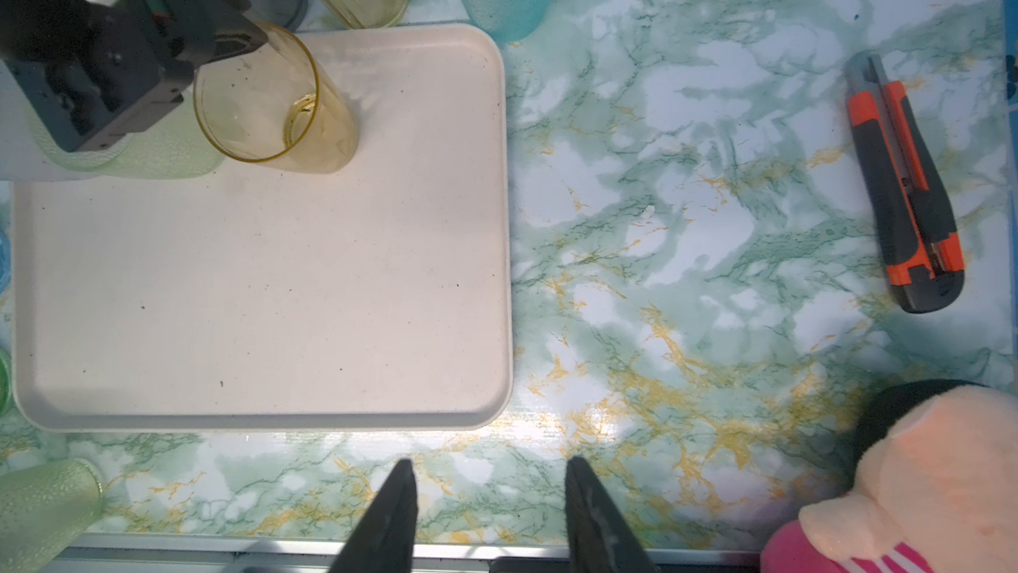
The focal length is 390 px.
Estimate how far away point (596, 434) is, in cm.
28.2
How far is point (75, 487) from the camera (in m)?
0.290
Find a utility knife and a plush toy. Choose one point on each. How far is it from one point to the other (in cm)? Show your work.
Utility knife: pixel (905, 188), depth ≈ 25.9 cm
Plush toy: pixel (897, 492), depth ≈ 21.8 cm
Offset in the image plane ≈ 17.3 cm
Depth offset = 25.9 - 21.8 = 4.1 cm
Distance = sqrt(offset in the image plane^2 + depth offset^2) = sqrt(17.3^2 + 4.1^2) = 17.8 cm
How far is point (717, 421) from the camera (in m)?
0.277
